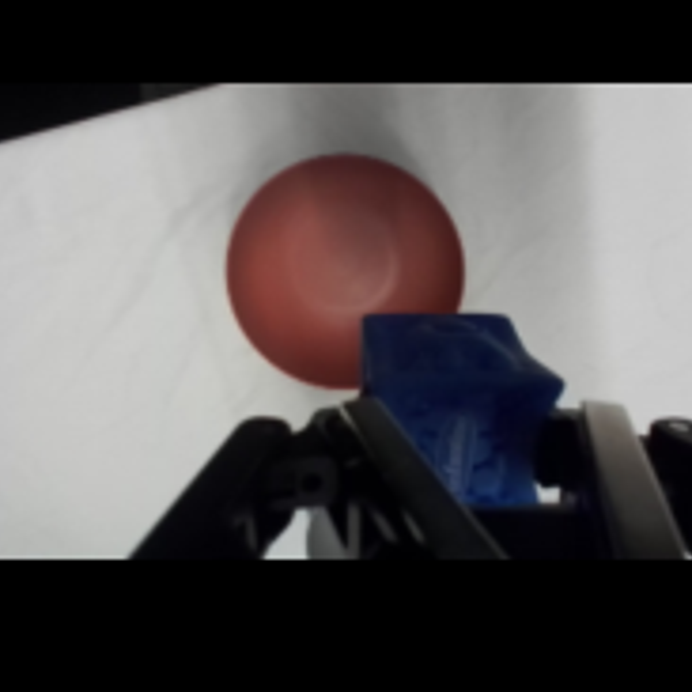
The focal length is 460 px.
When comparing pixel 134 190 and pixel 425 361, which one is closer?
pixel 425 361

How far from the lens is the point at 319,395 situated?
41.9 cm

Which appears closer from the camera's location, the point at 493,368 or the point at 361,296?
the point at 493,368

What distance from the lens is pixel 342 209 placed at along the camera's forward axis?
1.197ft

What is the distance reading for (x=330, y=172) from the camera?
1.074 ft

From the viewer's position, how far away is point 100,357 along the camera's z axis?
409 mm

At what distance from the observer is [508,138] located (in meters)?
0.350

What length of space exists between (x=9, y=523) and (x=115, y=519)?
106 mm

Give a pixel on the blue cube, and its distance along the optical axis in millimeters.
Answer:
[455, 406], 124 millimeters

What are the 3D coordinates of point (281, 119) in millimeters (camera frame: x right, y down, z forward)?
(-50, -176, 348)

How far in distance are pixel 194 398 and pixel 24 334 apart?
6.13 inches

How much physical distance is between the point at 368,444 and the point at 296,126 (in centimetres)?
32.2

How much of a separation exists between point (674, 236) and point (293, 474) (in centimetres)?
40.7

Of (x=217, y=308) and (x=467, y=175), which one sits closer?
(x=467, y=175)

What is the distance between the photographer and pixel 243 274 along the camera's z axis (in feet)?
1.113

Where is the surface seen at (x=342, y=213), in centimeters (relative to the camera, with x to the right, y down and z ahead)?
(-0.3, -10.8, 36.6)

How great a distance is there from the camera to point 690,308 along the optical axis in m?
0.390

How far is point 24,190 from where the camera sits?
365mm
